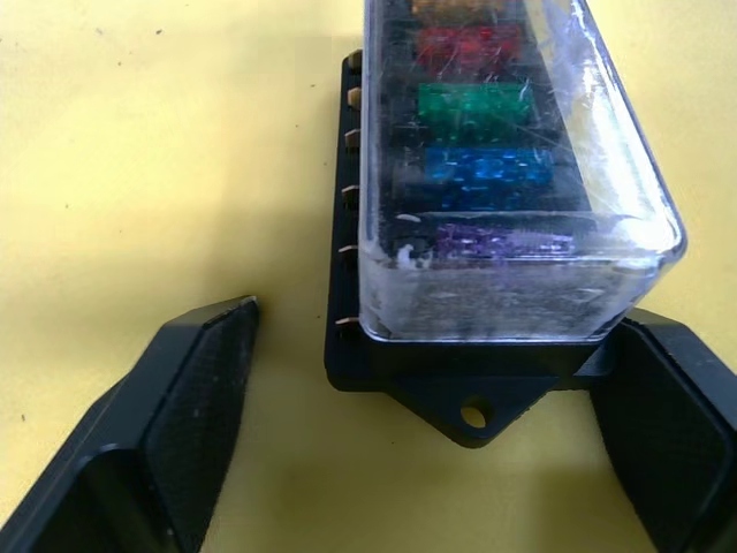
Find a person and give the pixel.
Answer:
The camera can't see the person from here.
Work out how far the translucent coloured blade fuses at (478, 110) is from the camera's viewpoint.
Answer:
74 millimetres
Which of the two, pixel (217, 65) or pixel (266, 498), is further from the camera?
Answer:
Pixel (217, 65)
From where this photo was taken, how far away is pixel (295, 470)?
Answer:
86 millimetres
